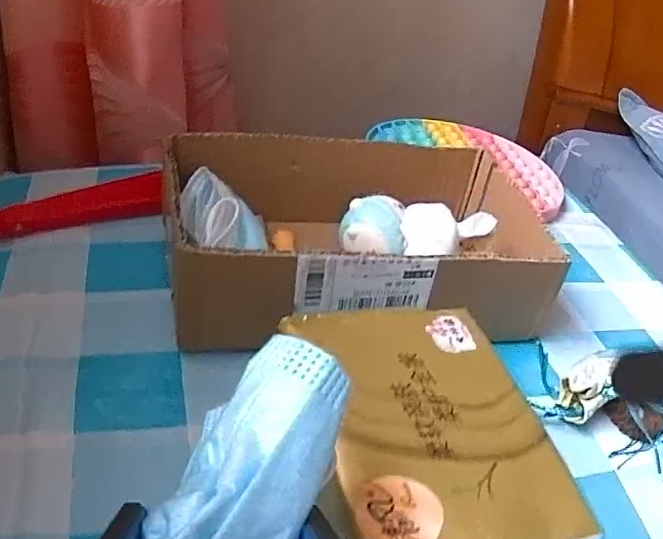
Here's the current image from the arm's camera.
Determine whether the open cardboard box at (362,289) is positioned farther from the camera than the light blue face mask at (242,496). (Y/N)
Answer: Y.
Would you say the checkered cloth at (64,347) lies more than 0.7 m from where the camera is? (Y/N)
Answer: N.
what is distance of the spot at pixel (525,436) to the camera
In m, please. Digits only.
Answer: 0.226
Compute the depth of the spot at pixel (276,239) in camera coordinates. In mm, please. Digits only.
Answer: 412
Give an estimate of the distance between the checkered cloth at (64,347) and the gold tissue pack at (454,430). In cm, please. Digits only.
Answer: 21.3
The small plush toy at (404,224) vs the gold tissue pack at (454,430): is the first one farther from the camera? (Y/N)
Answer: Y.
